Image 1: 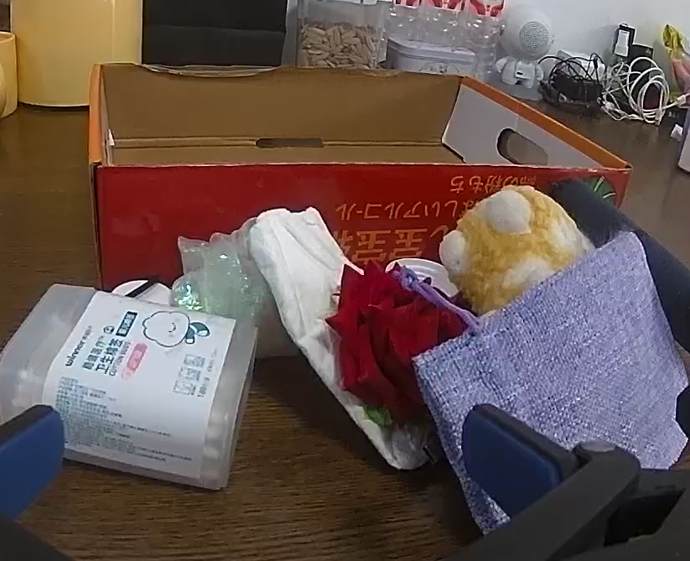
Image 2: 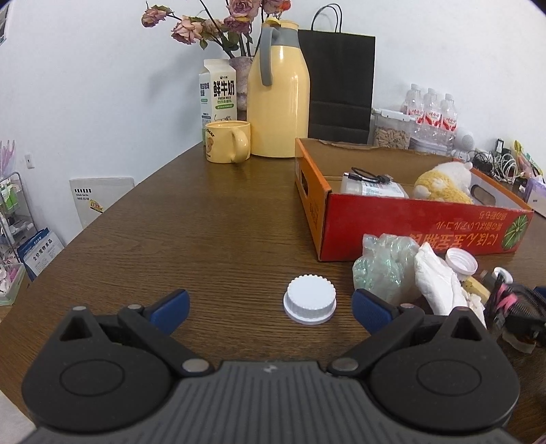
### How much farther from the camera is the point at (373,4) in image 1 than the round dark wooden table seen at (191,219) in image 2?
379 mm

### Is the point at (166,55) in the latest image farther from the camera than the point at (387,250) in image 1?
Yes

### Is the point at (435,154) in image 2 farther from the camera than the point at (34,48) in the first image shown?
No

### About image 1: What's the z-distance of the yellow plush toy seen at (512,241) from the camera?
258 mm

